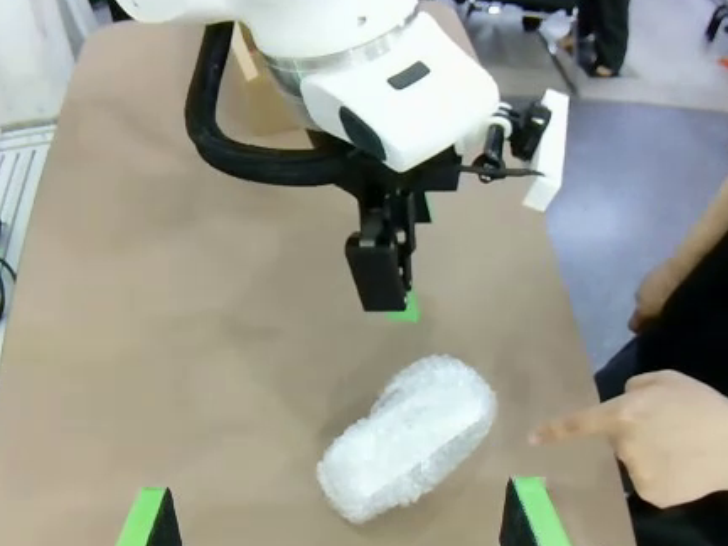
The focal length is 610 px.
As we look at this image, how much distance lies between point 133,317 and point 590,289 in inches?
58.39

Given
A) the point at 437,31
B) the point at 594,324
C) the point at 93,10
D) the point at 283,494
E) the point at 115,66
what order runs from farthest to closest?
the point at 93,10 → the point at 594,324 → the point at 115,66 → the point at 283,494 → the point at 437,31

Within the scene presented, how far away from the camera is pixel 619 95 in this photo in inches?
91.45

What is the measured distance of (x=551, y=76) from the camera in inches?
92.54

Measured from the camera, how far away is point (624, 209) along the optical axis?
195.7cm

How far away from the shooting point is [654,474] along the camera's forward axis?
1.155ft

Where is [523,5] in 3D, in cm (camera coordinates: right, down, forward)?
(56.4, -94.5, 198.6)

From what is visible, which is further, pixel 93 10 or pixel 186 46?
pixel 93 10

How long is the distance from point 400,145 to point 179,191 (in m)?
0.478

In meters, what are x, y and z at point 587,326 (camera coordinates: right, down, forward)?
(0.642, 0.144, 1.685)

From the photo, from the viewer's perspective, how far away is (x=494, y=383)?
1.858 feet

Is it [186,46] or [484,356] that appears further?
[186,46]

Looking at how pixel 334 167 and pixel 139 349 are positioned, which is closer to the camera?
pixel 334 167

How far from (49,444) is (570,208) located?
5.797ft

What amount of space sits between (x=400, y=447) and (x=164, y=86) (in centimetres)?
61.2

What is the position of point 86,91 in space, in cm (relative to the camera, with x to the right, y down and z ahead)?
(-39.2, -26.7, 79.6)

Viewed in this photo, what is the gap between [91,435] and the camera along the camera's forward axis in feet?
1.684

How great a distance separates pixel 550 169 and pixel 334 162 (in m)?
0.115

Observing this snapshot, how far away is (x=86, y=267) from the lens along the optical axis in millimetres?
622

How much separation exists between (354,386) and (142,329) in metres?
0.219

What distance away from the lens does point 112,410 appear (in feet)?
1.738

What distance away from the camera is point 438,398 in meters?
0.469

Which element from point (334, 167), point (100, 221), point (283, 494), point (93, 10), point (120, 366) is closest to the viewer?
point (334, 167)
